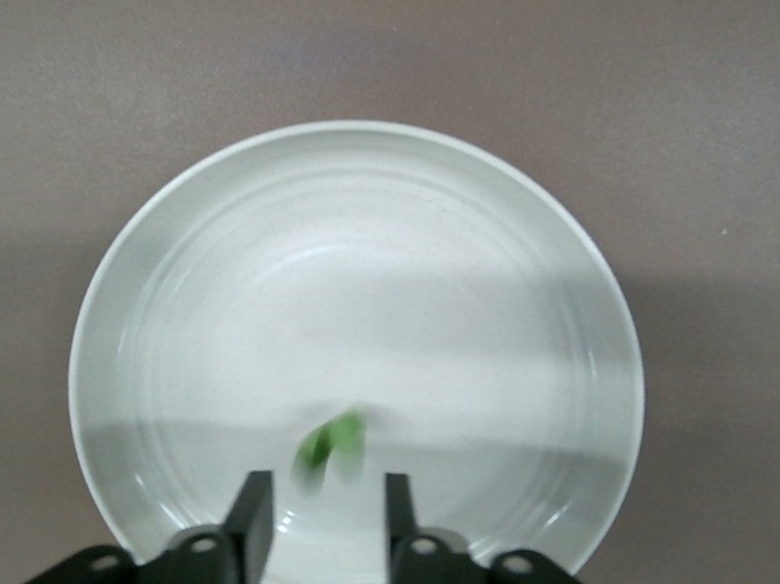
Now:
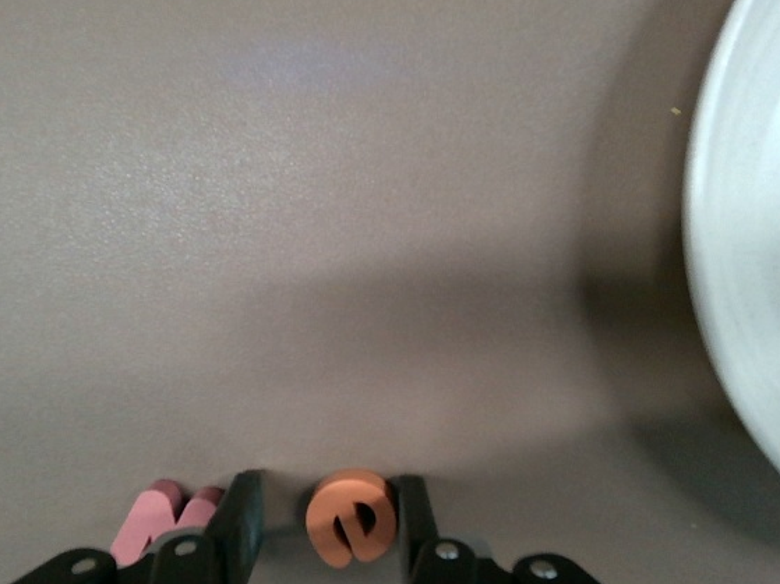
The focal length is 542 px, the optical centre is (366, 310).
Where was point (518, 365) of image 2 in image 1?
[22, 410]
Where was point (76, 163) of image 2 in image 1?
out of view
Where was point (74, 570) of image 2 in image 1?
on the gripper
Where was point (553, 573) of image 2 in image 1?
on the gripper
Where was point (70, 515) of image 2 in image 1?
out of view
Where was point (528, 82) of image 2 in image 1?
[53, 233]
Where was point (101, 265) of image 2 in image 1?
out of view
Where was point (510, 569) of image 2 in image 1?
on the gripper
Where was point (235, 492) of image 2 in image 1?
on the gripper
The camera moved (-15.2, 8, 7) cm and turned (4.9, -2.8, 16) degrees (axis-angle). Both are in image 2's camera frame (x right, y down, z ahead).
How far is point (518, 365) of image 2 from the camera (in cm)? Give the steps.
Same point in image 1: (22, 410)
Lens distortion: small
Without the rotation = (22, 410) rotated by (-4.9, 2.8, -16) degrees = (96, 543)
Disparity in x = 96 - 518 = -422 px
Pixels from centre = 96 - 366 = -270 px
Depth = (focal length · move right - pixels from centre · move ahead) / disparity = (542 · (-15.2) - (-270) · 7) / (-422) = (-8238.4 - (-1890)) / (-422) = -6348.4 / (-422) = 15.0 cm
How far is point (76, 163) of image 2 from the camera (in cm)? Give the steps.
Same point in image 1: out of view, so can't triangulate
Depth by eye ≈ 14.9 cm
